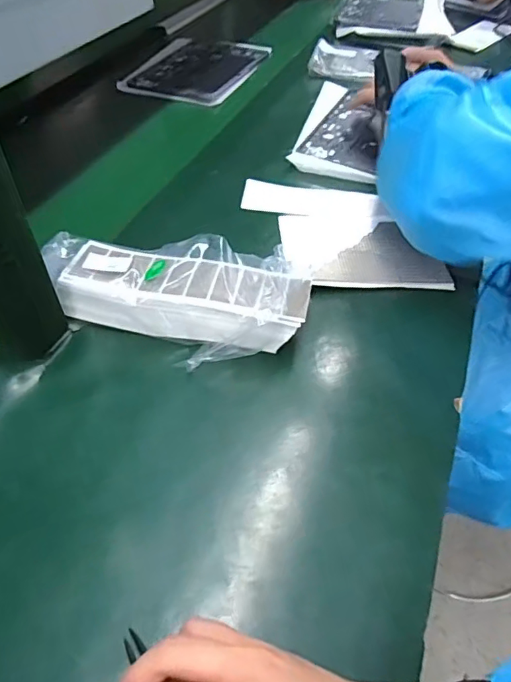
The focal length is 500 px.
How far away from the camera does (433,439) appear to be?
1.360 ft

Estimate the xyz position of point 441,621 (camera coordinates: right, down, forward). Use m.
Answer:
(0.343, 0.518, 0.933)

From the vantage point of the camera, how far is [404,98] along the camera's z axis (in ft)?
1.780

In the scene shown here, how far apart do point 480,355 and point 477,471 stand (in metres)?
0.149

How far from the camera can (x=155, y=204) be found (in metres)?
0.620

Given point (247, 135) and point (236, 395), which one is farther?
point (247, 135)

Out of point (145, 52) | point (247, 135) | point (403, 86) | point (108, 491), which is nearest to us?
point (108, 491)

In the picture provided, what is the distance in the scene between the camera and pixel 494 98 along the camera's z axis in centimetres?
42.9

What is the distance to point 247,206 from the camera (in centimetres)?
61.6

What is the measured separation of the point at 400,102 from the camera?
1.787ft

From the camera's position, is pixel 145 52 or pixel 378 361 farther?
pixel 145 52

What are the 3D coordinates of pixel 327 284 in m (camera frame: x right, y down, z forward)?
(0.074, -0.058, 0.517)

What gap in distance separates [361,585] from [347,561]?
0.058 ft

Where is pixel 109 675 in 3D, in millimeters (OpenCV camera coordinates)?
(-86, 196, 295)

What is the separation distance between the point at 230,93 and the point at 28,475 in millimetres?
710

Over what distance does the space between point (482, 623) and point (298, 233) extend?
84.4 centimetres

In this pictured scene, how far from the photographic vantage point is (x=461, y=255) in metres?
0.476

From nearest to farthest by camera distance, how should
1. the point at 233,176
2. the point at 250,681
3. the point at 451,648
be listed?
the point at 250,681 → the point at 233,176 → the point at 451,648

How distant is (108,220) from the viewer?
0.591m

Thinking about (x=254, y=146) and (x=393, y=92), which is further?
(x=254, y=146)

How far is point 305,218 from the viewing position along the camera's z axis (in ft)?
1.954

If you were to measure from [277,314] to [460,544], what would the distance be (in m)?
0.834

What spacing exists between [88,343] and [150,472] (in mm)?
142
